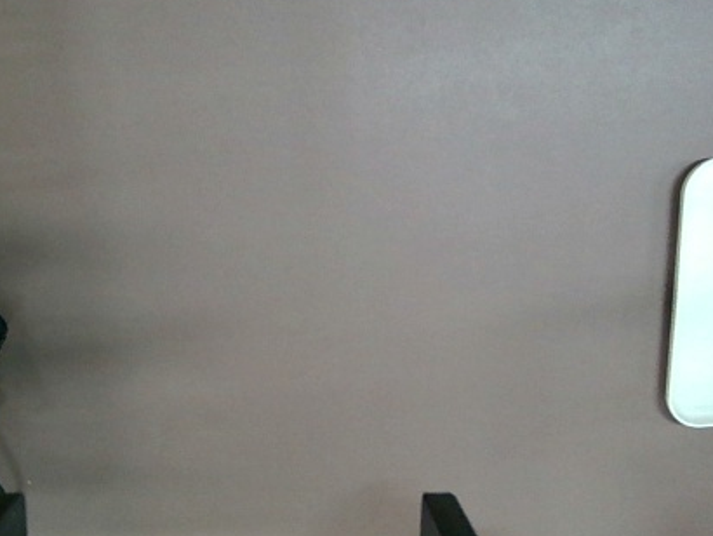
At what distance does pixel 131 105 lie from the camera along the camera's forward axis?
22.23 inches

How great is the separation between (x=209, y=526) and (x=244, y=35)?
0.47 meters

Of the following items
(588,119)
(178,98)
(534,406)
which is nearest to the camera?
(178,98)

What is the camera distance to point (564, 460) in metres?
0.69

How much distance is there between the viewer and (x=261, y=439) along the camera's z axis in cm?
64.4

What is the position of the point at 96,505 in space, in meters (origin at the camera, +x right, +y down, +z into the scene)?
(-0.255, 0.232, 0.640)

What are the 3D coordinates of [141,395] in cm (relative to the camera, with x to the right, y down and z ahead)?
(-20.3, 12.0, 62.0)

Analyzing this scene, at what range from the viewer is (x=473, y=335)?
0.65 metres

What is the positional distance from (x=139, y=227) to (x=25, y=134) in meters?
0.13

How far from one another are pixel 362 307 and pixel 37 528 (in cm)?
38.9

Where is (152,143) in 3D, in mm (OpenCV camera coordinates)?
(-178, -108, 573)

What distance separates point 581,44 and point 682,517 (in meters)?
0.48

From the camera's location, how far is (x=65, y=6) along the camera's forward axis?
1.788ft

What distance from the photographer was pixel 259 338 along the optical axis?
622 millimetres

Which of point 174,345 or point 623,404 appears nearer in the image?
point 174,345

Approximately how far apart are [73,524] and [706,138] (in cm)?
69.5

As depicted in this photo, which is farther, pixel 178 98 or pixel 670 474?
pixel 670 474

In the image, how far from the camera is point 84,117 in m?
0.56

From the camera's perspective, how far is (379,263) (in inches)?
24.40

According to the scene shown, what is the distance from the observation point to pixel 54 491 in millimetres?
632

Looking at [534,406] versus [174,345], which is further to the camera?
[534,406]

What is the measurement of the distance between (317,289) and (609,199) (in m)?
0.28

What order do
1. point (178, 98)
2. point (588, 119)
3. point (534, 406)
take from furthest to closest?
point (534, 406) > point (588, 119) > point (178, 98)
